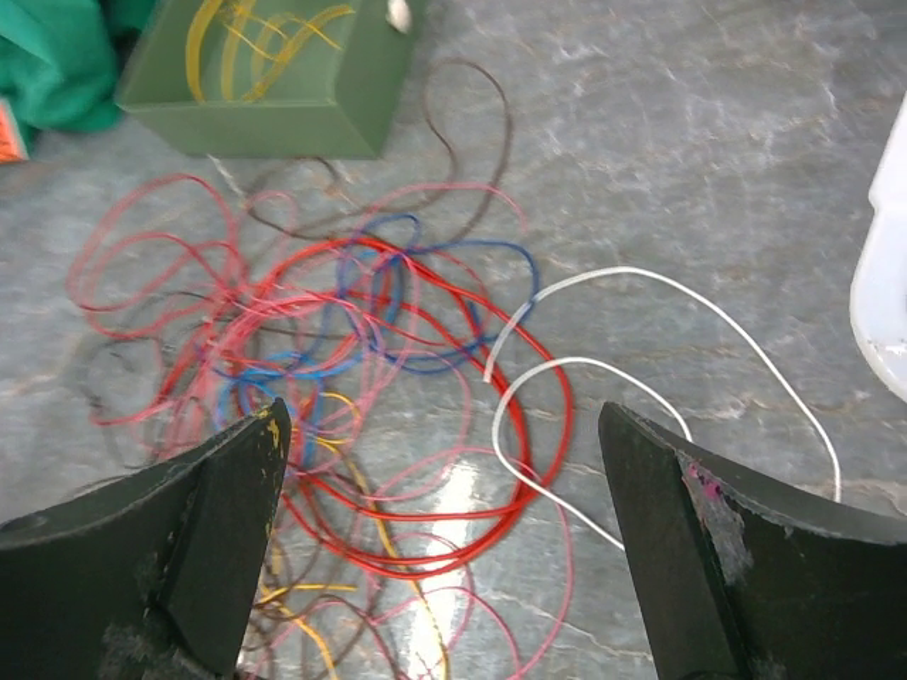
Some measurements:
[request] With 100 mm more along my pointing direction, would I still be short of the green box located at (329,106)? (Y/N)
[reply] Y
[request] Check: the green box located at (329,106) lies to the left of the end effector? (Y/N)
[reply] Y
